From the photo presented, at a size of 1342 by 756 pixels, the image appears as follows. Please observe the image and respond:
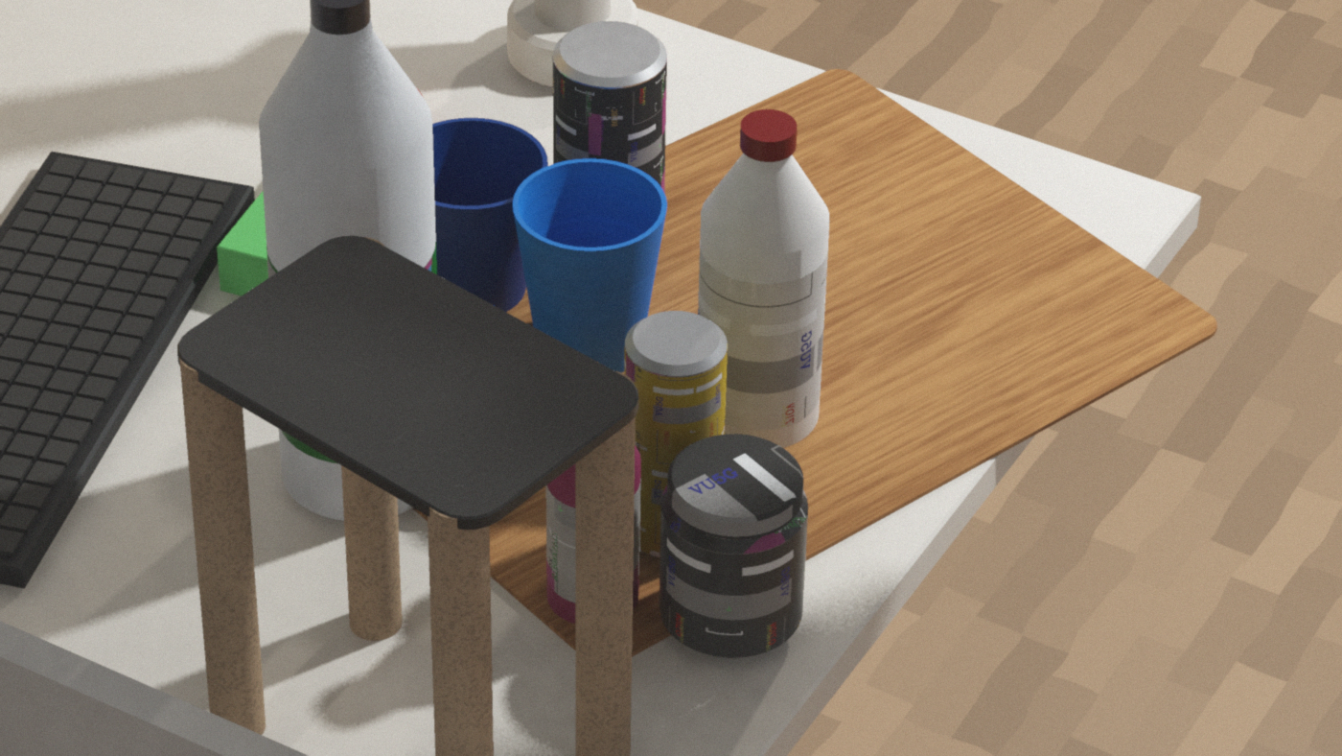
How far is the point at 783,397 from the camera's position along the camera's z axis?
202.8cm

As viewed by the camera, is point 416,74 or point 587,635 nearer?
point 587,635

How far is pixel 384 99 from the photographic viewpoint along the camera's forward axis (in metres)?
1.853

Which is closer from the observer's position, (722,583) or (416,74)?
(722,583)

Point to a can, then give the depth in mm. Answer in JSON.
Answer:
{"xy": [611, 97], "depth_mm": 2117}

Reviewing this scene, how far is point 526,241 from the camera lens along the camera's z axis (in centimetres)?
204.1

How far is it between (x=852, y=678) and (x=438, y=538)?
4.448 feet

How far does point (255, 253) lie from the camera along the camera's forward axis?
2.131 metres

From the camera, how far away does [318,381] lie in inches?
67.34

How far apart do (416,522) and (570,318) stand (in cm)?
15.0

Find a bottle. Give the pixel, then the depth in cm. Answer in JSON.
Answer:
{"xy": [767, 282], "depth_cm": 197.5}

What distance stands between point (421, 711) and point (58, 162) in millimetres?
508

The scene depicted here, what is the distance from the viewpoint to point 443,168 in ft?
7.039

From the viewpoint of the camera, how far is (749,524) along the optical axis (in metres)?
1.859

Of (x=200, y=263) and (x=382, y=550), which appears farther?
(x=200, y=263)

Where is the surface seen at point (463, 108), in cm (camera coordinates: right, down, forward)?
(-12.9, -16.7, 230.4)

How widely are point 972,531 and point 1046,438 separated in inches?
5.59

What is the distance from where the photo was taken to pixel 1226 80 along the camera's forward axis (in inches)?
143.20

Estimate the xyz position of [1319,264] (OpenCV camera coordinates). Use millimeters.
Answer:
(597, -105, 3408)
